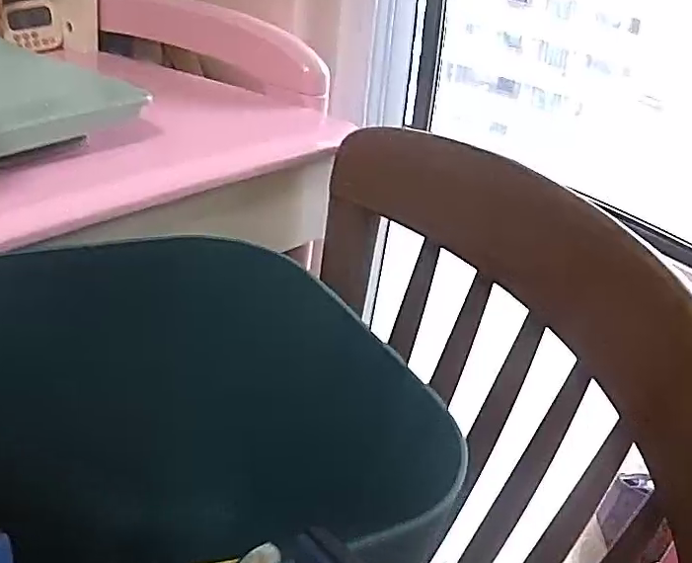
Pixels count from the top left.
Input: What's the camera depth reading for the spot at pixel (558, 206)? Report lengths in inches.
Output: 17.2 inches
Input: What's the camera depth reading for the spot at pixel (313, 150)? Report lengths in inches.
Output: 22.0 inches
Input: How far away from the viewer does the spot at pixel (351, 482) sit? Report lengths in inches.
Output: 13.8 inches
